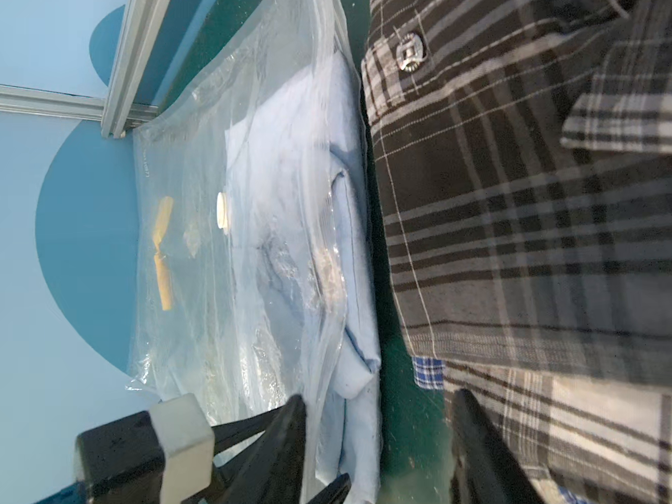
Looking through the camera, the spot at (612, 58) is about 0.08 meters away.
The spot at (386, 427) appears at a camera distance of 0.23 meters.
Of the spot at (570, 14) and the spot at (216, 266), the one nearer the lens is the spot at (570, 14).
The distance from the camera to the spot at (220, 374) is 0.46 meters.
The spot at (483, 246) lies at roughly 0.12 meters from the camera.
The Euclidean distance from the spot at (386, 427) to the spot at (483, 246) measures 0.15 meters.
